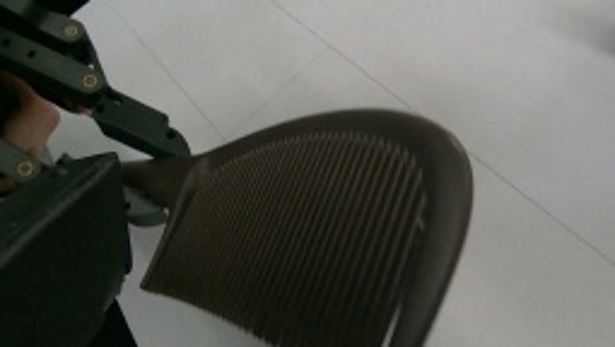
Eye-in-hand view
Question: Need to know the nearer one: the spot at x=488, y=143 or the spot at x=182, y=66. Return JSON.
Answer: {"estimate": "spot at x=488, y=143"}

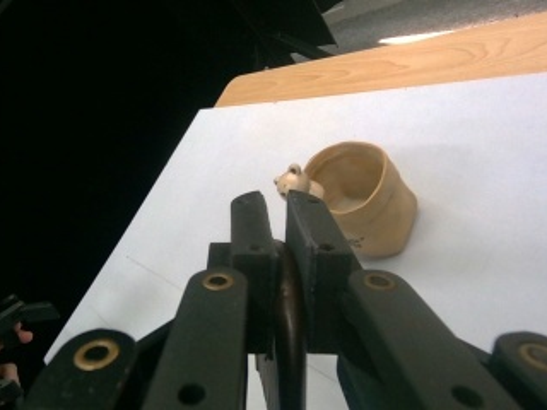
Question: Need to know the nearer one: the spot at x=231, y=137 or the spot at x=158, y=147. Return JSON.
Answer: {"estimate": "spot at x=231, y=137"}

